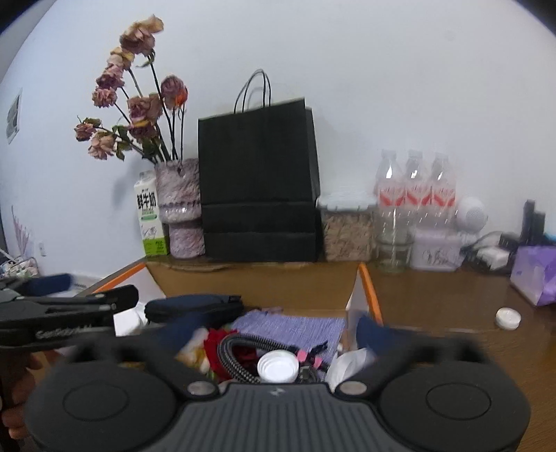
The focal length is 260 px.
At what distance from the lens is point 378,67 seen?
18.03 inches

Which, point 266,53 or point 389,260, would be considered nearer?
point 389,260

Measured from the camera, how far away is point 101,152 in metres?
0.475

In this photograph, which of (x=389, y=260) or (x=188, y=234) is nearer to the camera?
(x=389, y=260)

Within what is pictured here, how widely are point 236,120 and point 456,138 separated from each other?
0.509m

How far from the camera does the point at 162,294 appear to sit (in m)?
0.393

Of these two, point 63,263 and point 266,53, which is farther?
point 63,263

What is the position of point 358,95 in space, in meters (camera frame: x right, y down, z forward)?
(0.183, -0.357, 0.498)

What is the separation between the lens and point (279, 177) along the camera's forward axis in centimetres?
49.9

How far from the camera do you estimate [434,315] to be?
0.988 feet

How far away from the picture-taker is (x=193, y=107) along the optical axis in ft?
1.996

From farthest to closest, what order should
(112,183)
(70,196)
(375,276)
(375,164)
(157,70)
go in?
1. (70,196)
2. (112,183)
3. (157,70)
4. (375,164)
5. (375,276)

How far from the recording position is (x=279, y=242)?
53.5cm

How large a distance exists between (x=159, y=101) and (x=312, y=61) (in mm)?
365

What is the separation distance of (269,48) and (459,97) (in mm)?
484

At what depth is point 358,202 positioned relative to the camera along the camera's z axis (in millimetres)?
471

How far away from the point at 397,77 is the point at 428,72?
0.281ft

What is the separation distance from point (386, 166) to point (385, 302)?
30.8cm

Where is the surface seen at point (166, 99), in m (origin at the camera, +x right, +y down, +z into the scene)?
(-0.237, -0.319, 0.441)

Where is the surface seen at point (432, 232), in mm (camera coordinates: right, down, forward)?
(309, -37, 453)

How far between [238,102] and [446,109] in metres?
0.516

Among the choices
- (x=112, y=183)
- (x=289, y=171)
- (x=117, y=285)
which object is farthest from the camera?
(x=112, y=183)

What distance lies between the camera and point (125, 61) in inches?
15.78
